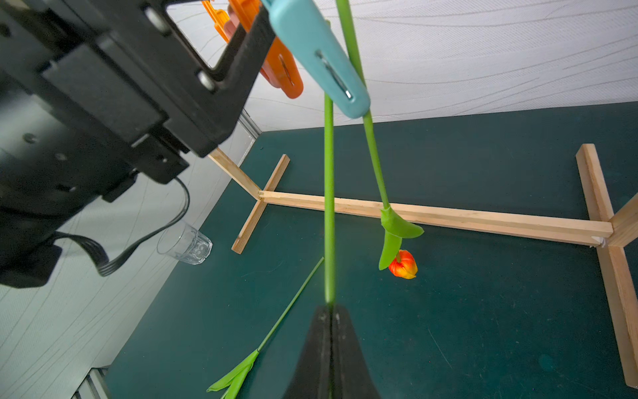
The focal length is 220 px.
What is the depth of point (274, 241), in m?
0.50
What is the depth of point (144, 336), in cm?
50.6
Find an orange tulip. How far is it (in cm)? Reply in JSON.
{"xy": [404, 269], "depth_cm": 32.6}
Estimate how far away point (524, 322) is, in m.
0.27
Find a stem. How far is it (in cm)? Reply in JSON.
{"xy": [311, 275], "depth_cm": 41.8}
